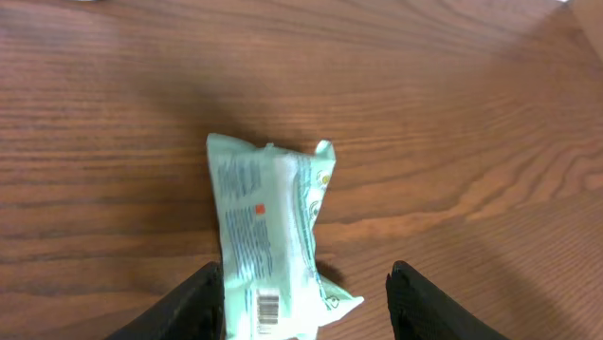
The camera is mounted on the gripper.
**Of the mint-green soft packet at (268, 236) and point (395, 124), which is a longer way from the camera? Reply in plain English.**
That's point (395, 124).

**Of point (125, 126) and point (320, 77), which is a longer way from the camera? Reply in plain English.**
That's point (320, 77).

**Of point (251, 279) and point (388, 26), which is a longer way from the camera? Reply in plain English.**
That's point (388, 26).

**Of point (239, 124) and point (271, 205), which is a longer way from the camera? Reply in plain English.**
That's point (239, 124).

